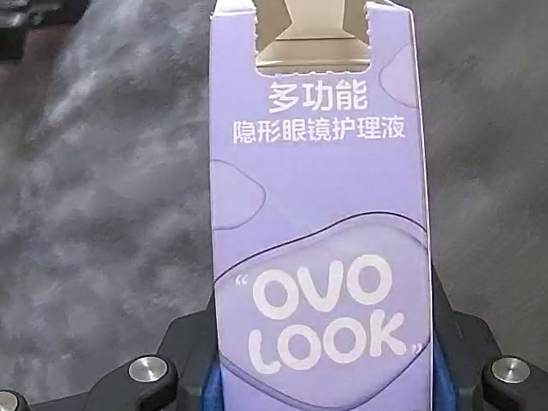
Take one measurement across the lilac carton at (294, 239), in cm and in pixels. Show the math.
Actual size: about 3.5 cm
Endpoints: (213, 243), (428, 234)
Size in the image = sqrt((428 - 213)^2 + (243 - 234)^2) = 215 px
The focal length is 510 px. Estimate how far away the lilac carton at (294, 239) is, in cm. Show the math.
Distance = focal length * actual size / size in the image = 510 * 3.5 / 215 = 8.3 cm
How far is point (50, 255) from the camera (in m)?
0.21
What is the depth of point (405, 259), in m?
0.08
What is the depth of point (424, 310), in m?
0.08
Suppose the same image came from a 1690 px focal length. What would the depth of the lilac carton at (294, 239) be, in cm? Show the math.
Distance = focal length * actual size / size in the image = 1690 * 3.5 / 215 = 27.5 cm
